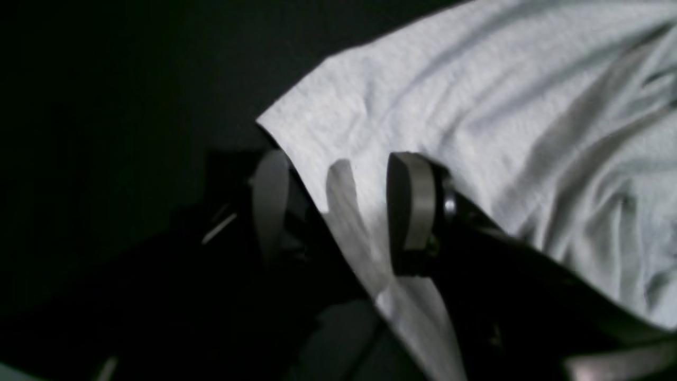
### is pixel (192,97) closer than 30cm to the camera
yes

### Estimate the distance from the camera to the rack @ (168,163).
There isn't a rack in this view.

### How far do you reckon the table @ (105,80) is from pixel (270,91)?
10.0cm

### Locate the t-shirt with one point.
(475,105)

